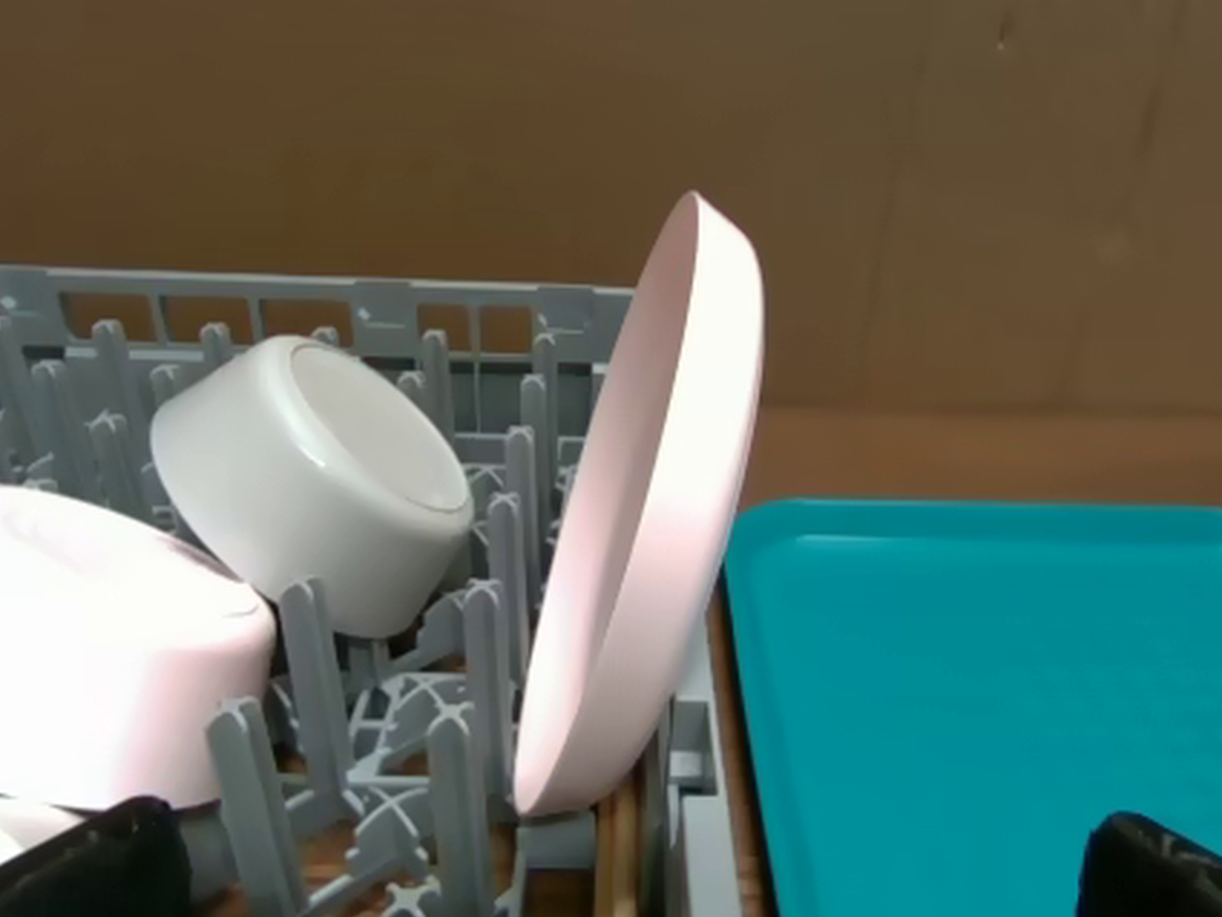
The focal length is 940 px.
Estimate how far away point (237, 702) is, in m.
0.217
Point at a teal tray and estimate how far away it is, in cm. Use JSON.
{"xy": [1027, 671], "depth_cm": 38.5}
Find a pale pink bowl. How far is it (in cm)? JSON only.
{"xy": [651, 507], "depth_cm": 19.7}
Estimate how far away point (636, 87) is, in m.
0.516
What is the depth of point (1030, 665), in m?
0.389
